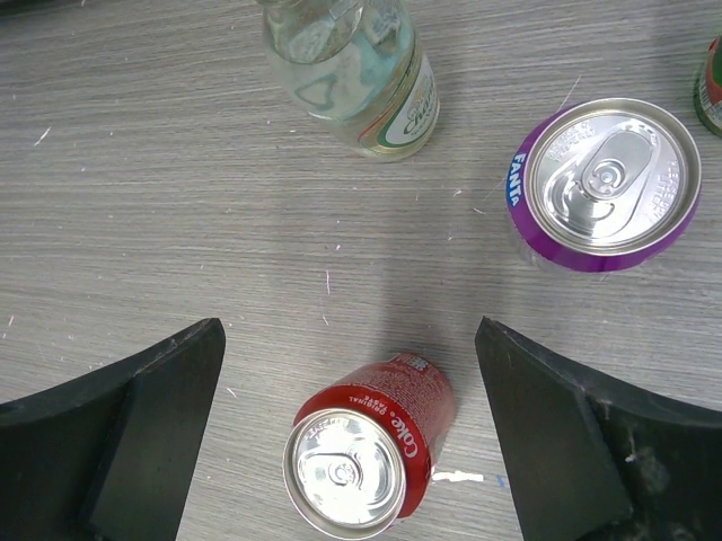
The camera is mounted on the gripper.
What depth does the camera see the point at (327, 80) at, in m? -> around 0.178m
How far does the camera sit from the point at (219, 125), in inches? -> around 13.2in
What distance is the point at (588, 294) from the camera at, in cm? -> around 25.2cm
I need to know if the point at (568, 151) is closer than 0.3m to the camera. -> yes
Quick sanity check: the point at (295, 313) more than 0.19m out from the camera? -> yes
